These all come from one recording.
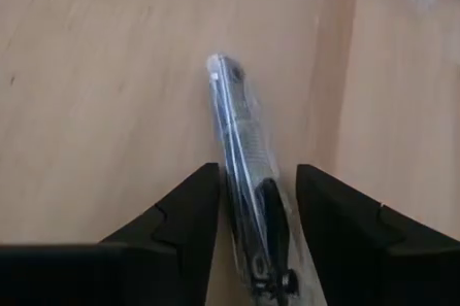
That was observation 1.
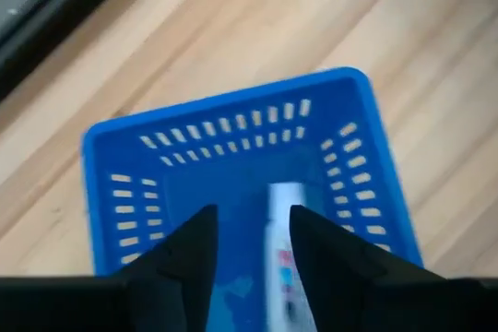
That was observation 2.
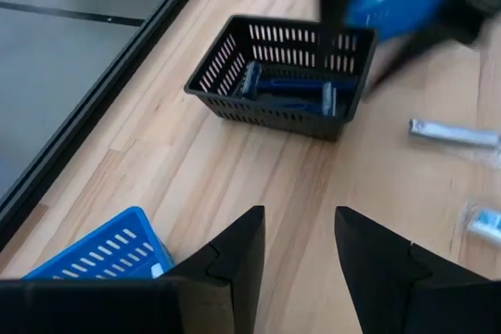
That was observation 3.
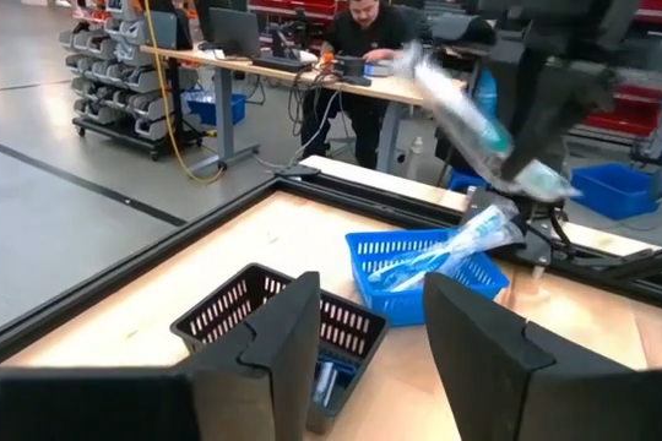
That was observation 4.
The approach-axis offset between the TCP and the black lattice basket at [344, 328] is 0.221 m.
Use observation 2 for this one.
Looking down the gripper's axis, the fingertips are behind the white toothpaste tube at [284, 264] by 0.018 m.
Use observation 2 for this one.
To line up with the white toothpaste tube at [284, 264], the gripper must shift right.
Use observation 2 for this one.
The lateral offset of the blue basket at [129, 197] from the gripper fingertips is 0.055 m left.
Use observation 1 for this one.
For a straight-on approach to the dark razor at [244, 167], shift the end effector 0.005 m left and 0.007 m up.
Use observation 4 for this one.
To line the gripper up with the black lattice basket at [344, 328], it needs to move 0.004 m left.
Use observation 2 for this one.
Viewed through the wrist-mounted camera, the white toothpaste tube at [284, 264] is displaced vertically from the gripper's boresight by 0.033 m down.
